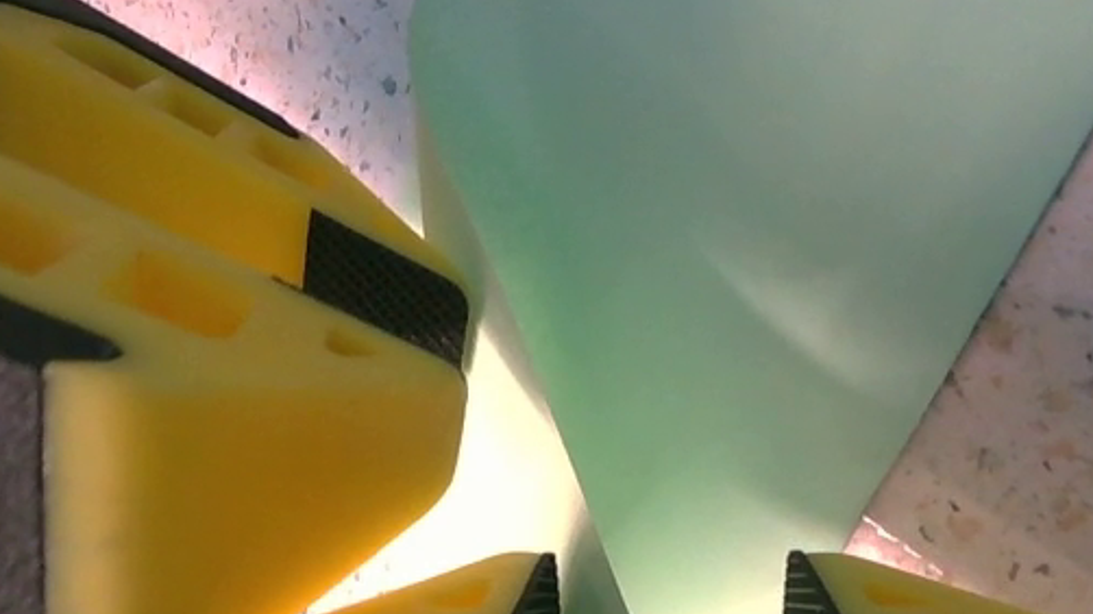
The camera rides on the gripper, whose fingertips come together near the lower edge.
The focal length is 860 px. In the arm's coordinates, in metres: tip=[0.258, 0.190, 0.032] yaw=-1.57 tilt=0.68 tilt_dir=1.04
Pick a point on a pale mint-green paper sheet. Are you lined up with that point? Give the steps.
Pale mint-green paper sheet: at (782, 18)
Going straight down, the gripper lands at: (780, 513)
Gap right in the image ~ 0.000 m
Gap up in the image ~ 0.064 m
Image right, in the arm's axes = (cos(yaw), sin(yaw)) = (cos(-1.57), sin(-1.57)) = (0.001, -1.000)
Image up, in the arm's axes = (-sin(yaw), cos(yaw)) = (1.000, 0.001)
Move = gap right * image right + gap up * image up = 0.000 * (0.001, -1.000) + 0.064 * (1.000, 0.001) = (0.064, 0.000) m
New position = tip + move = (0.258, 0.190) + (0.064, 0.000) = (0.322, 0.190) m
Length of the move = sqrt(0.064**2 + 0.000**2) = 0.064 m
Lined up (within 0.02 m)? 0.064 >= 0.02, so no
